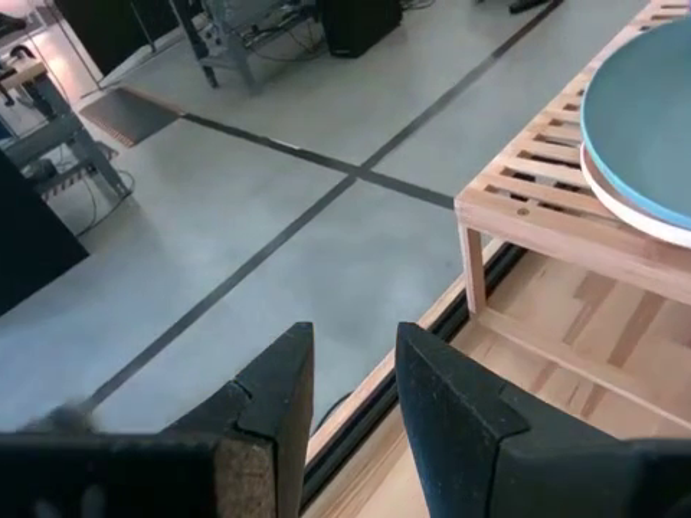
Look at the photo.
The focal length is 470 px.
Q: what is the distance from camera to the surface at (267,114) minus the distance to the surface at (514,350)
Tell me briefly.
A: Close to 2.72 metres.
Q: the depth at the surface at (72,141)? Tell me briefly.
A: Roughly 2.72 metres.
Q: Compute the depth of the surface at (593,123) in camera coordinates. Tell me briefly.
A: The depth is 0.33 metres.
Q: Which lies at a shorter distance from the camera: the surface at (114,89) or the surface at (203,297)? Tell me briefly.
A: The surface at (203,297), by the look of it.
Q: How far from the camera would you say the surface at (275,25) is? Tell me briefly.
A: Estimated at 3.61 metres.
